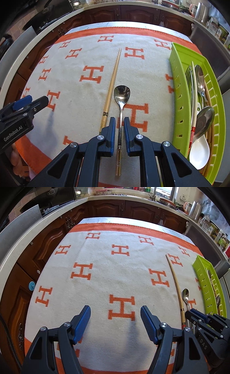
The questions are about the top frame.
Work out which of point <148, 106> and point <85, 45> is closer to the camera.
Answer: point <148, 106>
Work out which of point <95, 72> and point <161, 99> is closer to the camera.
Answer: point <161, 99>
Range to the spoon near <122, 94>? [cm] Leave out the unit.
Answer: 13.9
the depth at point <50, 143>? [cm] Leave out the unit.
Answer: 11.5
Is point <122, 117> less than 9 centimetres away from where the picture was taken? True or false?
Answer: false
